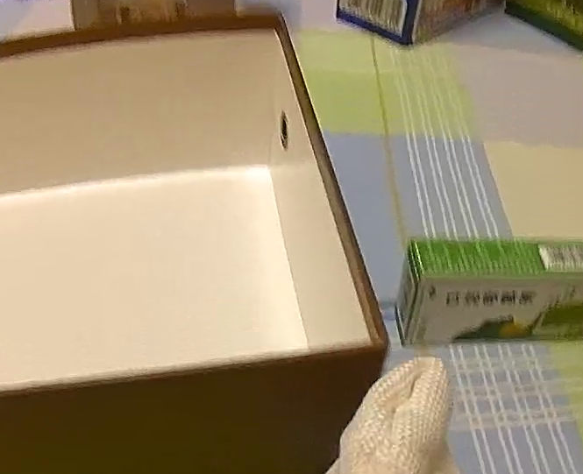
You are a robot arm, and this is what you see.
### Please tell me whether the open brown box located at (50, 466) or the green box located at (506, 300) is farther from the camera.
the green box

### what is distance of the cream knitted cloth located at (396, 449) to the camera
about 13.2 cm

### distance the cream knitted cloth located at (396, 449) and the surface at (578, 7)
about 60.8 cm

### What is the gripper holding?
Nothing

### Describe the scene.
An open brown box with an empty white interior sits on a checked tablecloth in blue, green and beige. A green and white carton lies to its right, with more packages along the top edge. A fingertip covered in cream knitted fabric pokes in from the bottom.

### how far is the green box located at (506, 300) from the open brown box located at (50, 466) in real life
about 23.1 cm

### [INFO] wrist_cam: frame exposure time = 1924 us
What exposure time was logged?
The logged exposure time was 1924 us.

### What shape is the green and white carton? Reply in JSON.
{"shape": "rectangular box"}

